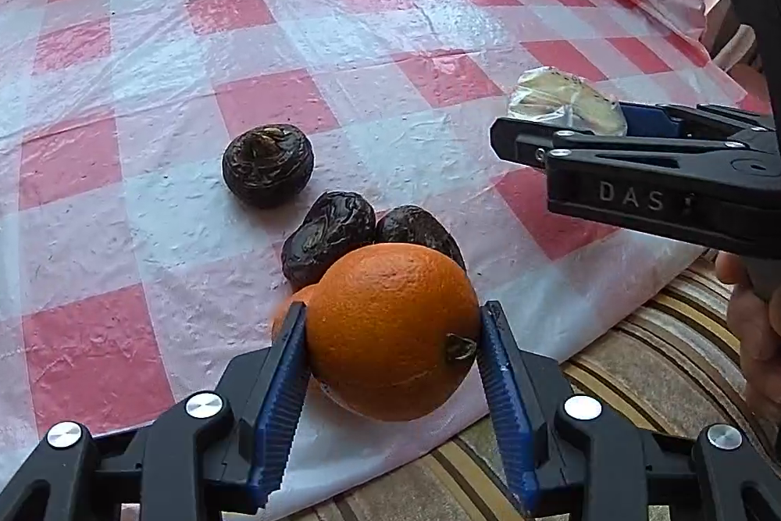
The span of the large orange from edge to edge is 0.042 m.
The z-distance from the camera to the large orange is 0.102 m.
